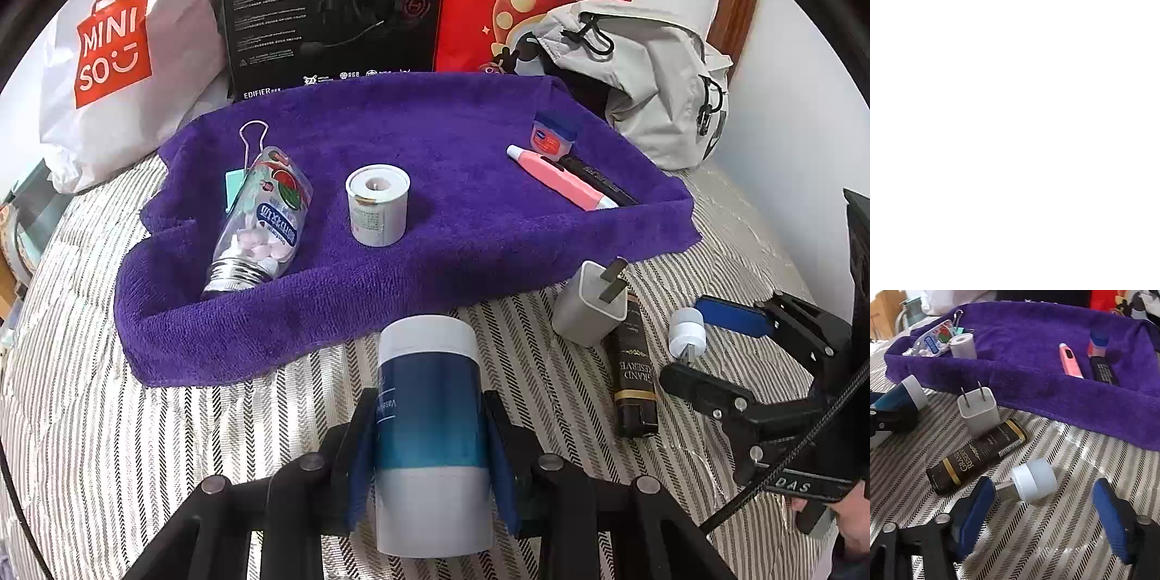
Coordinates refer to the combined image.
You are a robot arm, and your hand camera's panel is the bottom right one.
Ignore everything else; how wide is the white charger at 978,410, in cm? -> 2.7 cm
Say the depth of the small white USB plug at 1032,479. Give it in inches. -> 4.1 in
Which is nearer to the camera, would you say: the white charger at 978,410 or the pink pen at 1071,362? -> the white charger
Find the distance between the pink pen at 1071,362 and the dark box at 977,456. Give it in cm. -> 12.5 cm
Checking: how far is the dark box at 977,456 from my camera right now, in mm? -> 126 mm
